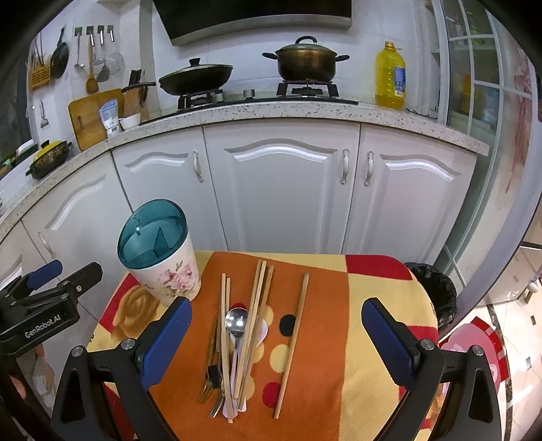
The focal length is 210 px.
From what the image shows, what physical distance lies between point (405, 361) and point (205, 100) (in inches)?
37.64

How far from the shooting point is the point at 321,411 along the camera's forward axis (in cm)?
18.4

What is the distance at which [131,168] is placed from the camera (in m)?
0.63

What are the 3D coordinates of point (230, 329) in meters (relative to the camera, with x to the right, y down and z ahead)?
(-0.059, 0.123, 0.269)

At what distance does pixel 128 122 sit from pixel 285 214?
2.830 feet

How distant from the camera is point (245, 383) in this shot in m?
0.21

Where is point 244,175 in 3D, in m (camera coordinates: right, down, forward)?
(-0.087, -0.199, 0.609)

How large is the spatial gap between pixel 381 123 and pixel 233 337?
21.99 inches

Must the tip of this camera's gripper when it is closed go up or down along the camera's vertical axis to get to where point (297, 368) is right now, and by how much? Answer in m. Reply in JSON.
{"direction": "down", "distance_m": 0.128}

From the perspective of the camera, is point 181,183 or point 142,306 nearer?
point 142,306

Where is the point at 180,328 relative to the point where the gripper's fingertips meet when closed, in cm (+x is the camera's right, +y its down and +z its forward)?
(-5.0, 1.0, -3.3)

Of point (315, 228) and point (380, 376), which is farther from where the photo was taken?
point (315, 228)

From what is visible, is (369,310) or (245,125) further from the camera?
(245,125)

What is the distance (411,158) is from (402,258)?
0.41 m

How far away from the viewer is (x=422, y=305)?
27.4cm

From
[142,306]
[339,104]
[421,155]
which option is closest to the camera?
[142,306]

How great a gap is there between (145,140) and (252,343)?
2.282 feet

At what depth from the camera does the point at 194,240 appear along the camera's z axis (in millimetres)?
837

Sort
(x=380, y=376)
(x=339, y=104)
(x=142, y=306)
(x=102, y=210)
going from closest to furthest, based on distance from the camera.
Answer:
1. (x=380, y=376)
2. (x=142, y=306)
3. (x=339, y=104)
4. (x=102, y=210)

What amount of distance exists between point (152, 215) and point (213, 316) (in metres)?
0.19

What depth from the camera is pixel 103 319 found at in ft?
0.92

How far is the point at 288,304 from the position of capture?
31.3 cm

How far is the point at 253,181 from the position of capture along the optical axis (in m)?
0.62

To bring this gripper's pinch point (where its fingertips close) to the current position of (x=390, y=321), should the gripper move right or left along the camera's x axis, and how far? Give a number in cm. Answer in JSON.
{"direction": "right", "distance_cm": 5.4}

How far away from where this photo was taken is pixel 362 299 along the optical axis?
12.05 inches

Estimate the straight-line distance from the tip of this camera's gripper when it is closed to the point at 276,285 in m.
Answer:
0.22

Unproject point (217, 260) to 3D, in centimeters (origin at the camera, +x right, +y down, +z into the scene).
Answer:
(-10.8, 3.7, 39.5)
